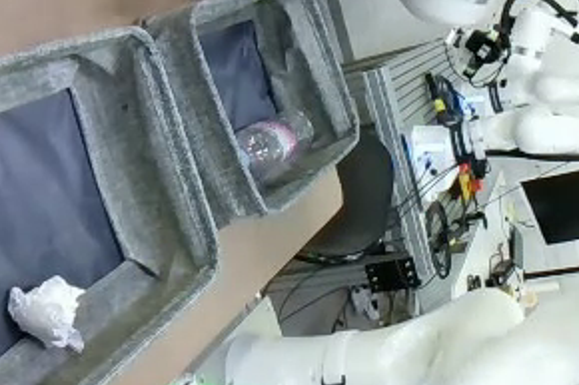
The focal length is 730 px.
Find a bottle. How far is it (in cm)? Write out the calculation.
Location: (270, 144)
Edge pixels: (266, 120), (289, 166)
Span in pixels = √((289 − 266)² + (166 − 120)²) = 51 px
Real span ≈ 5.9 cm
Distance from the camera = focal length × real span ÷ span in pixels = 730 × 5.9 ÷ 51 = 84.5 cm
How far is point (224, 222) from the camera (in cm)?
70.9
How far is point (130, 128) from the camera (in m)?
0.590
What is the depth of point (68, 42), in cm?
46.4
